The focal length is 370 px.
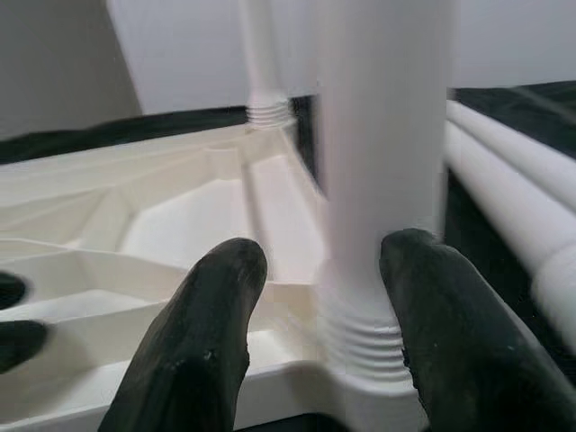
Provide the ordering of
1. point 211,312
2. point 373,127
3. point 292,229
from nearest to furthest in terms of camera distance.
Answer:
point 211,312 → point 373,127 → point 292,229

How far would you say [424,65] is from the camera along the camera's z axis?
8.5 centimetres

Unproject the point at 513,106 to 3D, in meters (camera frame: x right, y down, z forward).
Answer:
(0.270, -0.123, 0.434)

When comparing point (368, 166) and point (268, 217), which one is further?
point (268, 217)

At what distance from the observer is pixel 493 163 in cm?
24.6

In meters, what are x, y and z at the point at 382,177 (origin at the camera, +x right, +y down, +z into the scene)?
(0.024, -0.008, 0.093)

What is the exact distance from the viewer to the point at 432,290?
0.230 ft

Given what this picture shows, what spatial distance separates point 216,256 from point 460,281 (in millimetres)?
52

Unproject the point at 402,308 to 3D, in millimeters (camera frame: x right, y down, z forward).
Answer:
(26, 22, 82)

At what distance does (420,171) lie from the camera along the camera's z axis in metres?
0.09

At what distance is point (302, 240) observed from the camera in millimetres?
225

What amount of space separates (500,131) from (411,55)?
26.5 cm

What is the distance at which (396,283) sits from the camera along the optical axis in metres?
0.09

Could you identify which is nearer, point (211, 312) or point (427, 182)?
point (211, 312)

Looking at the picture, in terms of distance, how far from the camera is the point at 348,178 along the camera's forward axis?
0.10 m

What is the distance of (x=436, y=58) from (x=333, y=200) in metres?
0.04

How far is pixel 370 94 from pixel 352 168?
19mm

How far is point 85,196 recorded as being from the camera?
0.29 metres

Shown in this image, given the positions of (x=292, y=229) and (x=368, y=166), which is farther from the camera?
(x=292, y=229)

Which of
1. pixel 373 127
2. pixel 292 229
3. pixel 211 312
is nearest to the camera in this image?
pixel 211 312

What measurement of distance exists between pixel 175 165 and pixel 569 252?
0.29 m

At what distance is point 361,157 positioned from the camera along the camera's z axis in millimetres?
93

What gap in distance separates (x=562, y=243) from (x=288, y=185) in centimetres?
18.5
